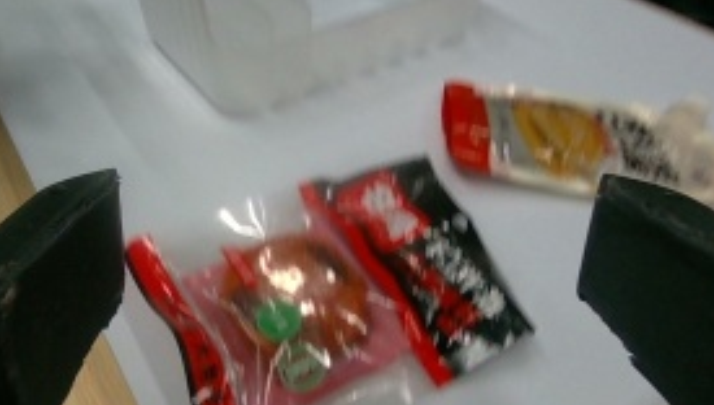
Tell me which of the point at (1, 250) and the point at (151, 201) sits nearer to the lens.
the point at (1, 250)
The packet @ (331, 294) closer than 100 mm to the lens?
no
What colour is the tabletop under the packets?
white
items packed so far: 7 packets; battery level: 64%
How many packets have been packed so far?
7 packets
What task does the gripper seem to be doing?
picking up or sorting packaged snacks
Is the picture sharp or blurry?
The picture is blurry, so the print on the packets can't be read clearly.
